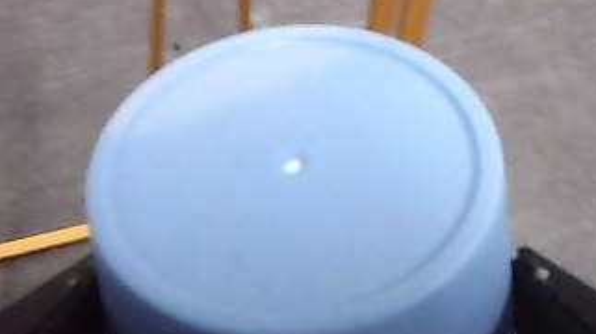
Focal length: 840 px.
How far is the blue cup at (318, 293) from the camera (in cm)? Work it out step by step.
Real size ~ 5.2 cm
Edge pixels: (105, 306), (509, 283)
Apparent size = sqrt((509 - 105)**2 + (306 - 283)**2) = 405 px
Depth = focal length * real size / apparent size = 840 * 5.2 / 405 = 10.8 cm
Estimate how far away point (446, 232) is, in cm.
10.1
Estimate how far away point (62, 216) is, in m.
0.304
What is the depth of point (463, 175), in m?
0.107
